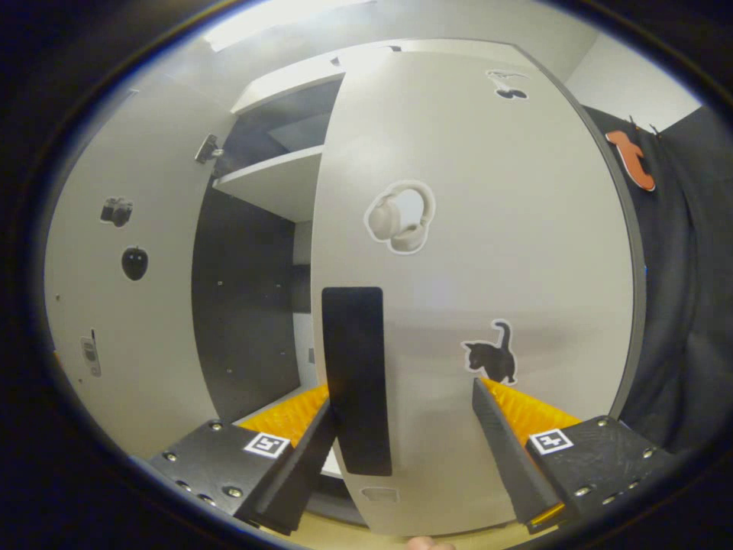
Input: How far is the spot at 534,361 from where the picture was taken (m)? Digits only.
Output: 0.115
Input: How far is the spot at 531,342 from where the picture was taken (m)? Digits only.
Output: 0.117
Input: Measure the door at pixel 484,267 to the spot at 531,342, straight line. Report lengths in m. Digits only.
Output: 0.061
